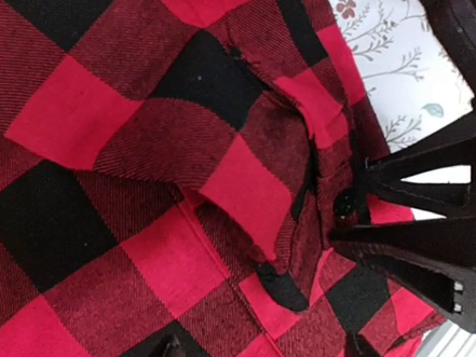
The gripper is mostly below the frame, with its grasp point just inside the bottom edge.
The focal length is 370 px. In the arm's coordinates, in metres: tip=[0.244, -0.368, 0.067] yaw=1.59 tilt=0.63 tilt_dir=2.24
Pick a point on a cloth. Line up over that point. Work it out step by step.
Cloth: pixel (148, 121)
Going straight down, the gripper lands at: (193, 282)
Gap right in the image ≈ -0.019 m
Gap up in the image ≈ 0.064 m
Image right, in the arm's axes = (cos(yaw), sin(yaw)) = (cos(1.59), sin(1.59)) = (-0.019, 1.000)
Image up, in the arm's axes = (-sin(yaw), cos(yaw)) = (-1.000, -0.019)
Move = gap right × image right + gap up × image up = -0.019 × (-0.019, 1.000) + 0.064 × (-1.000, -0.019) = (-0.064, -0.020) m
Goal = tip + move = (0.244, -0.368) + (-0.064, -0.020) = (0.180, -0.388) m
Length of the move = √((-0.064)² + (-0.020)²) = 0.067 m
Lined up already (within 0.02 m)? 0.067 ≥ 0.02, so no
